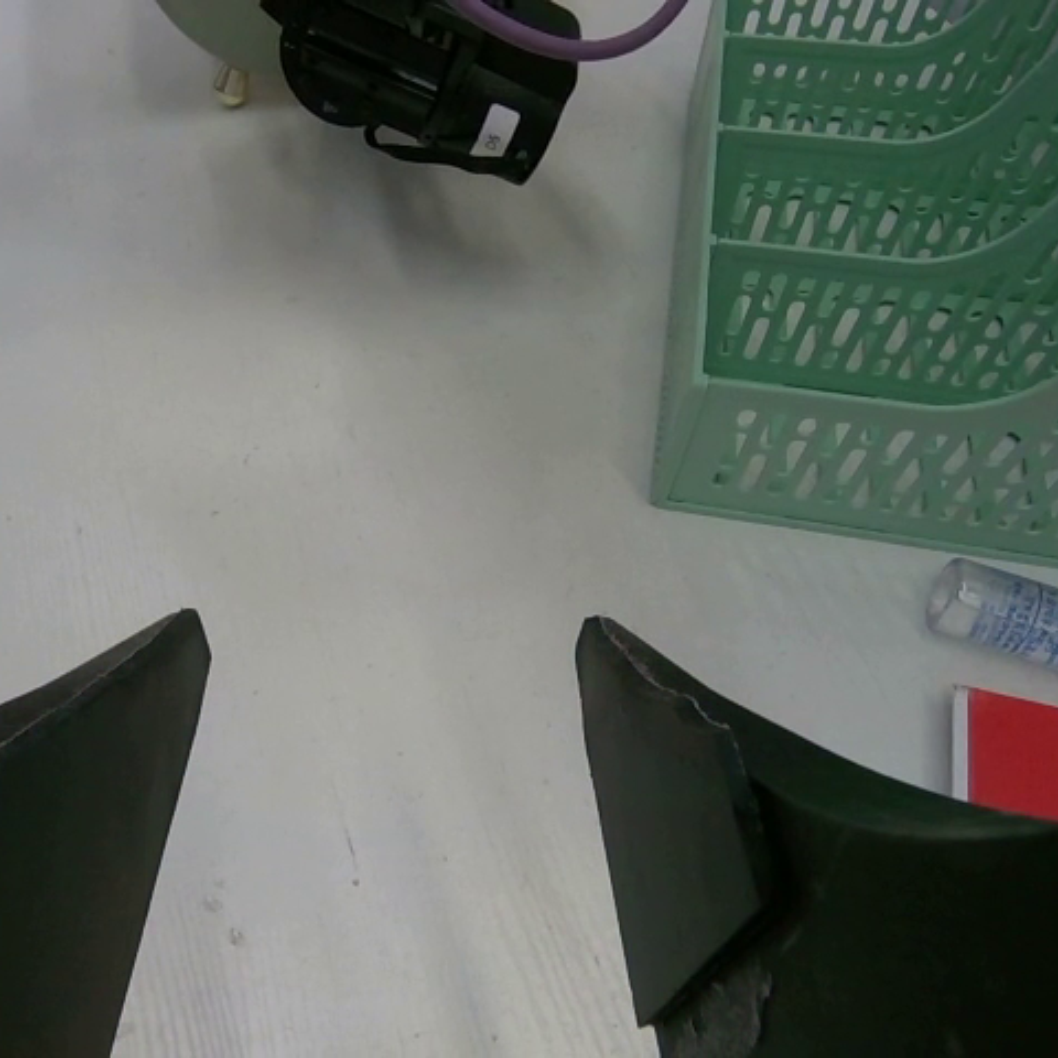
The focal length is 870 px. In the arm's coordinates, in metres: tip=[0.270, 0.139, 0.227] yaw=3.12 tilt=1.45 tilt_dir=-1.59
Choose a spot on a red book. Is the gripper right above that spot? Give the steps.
Red book: at (1030, 759)
Spot straight below the gripper: (417, 882)
Gap right in the image ≈ 0.232 m
Gap up in the image ≈ 0.040 m
Image right, in the arm's axes = (cos(yaw), sin(yaw)) = (cos(3.12), sin(3.12)) = (-1.000, 0.022)
Image up, in the arm's axes = (-sin(yaw), cos(yaw)) = (-0.022, -1.000)
Move = gap right · image right + gap up · image up = 0.232 · (-1.000, 0.022) + 0.040 · (-0.022, -1.000) = (-0.233, -0.035) m
Goal = tip + move = (0.270, 0.139) + (-0.233, -0.035) = (0.037, 0.104) m
Distance to move = √((-0.233)² + (-0.035)²) = 0.236 m
Lined up (within 0.02 m)? 0.236 ≥ 0.02, so no
